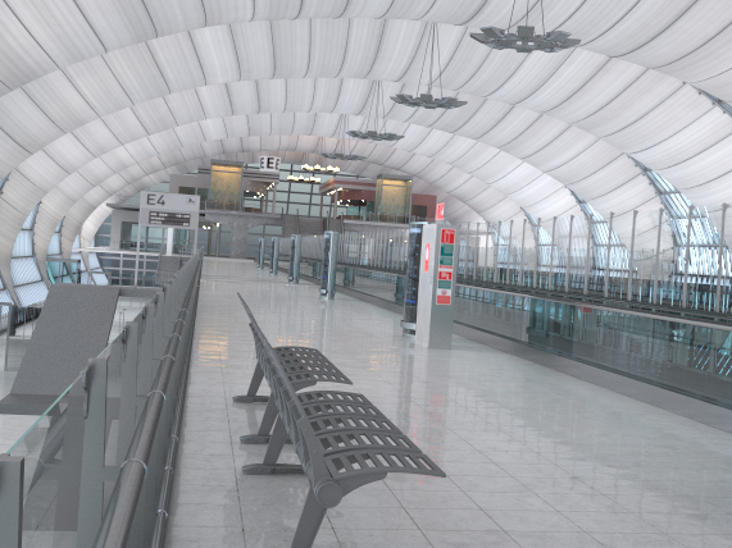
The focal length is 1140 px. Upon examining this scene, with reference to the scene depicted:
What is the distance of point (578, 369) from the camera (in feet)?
43.8

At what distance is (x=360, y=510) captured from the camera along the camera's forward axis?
580cm

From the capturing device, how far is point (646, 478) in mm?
7106

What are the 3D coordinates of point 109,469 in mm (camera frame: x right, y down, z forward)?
(-451, 346, 2068)

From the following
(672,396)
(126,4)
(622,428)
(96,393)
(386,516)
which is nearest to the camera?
(96,393)

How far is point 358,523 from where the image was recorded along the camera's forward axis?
5.52 meters

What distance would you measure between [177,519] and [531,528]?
1.70m

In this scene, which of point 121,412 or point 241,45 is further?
point 241,45

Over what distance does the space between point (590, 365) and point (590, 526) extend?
24.5 ft

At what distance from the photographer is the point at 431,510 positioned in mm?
5878

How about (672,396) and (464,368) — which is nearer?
(672,396)

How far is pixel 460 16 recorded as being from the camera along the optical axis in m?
48.9

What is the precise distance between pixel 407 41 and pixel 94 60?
16.4 m

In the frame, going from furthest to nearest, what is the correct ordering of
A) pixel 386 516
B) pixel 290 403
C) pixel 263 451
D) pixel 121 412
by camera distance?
pixel 263 451
pixel 386 516
pixel 290 403
pixel 121 412

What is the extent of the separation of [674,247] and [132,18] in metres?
34.2

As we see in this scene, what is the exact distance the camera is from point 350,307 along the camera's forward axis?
2738 centimetres

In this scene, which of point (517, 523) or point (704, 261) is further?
point (704, 261)

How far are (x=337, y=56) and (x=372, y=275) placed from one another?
114 feet

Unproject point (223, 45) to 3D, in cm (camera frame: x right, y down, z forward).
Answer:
(-753, -1219, 6109)

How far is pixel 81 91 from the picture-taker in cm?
6131

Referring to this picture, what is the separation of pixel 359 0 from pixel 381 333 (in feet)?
99.8

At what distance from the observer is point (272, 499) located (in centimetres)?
593

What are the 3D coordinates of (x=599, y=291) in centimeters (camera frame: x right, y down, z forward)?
(364, 27, 1752)
